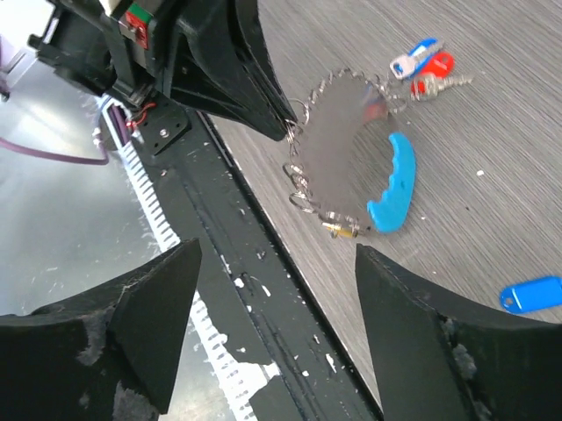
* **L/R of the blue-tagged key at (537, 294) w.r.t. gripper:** right
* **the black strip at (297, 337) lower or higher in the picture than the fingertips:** lower
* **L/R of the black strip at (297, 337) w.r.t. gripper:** right
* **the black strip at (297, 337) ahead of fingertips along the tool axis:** 4 centimetres
